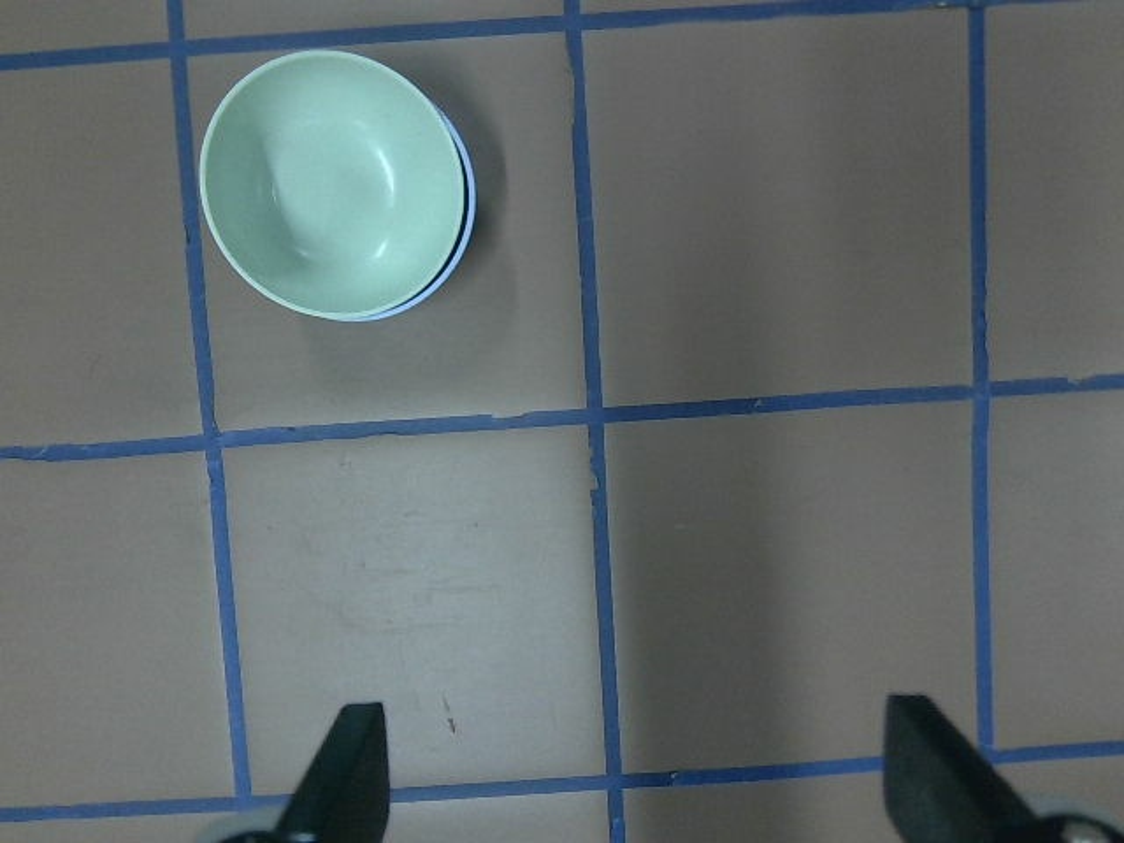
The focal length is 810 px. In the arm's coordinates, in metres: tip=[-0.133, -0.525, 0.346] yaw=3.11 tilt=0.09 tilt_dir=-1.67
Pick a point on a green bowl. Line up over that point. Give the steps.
Green bowl: pixel (329, 162)
Spot straight below the gripper: (588, 499)
Gap right in the picture ≈ -0.151 m
Gap up in the picture ≈ 0.207 m
Picture right, in the arm's axes = (cos(yaw), sin(yaw)) = (cos(3.11), sin(3.11)) = (-1.000, 0.032)
Picture up, in the arm's axes = (-sin(yaw), cos(yaw)) = (-0.032, -1.000)
Move = gap right × picture right + gap up × picture up = -0.151 × (-1.000, 0.032) + 0.207 × (-0.032, -1.000) = (0.144, -0.212) m
New position = tip + move = (-0.133, -0.525) + (0.144, -0.212) = (0.011, -0.737) m
Distance to move = √(0.144² + (-0.212)²) = 0.256 m
Lined up already (within 0.02 m)? 0.256 ≥ 0.02, so no
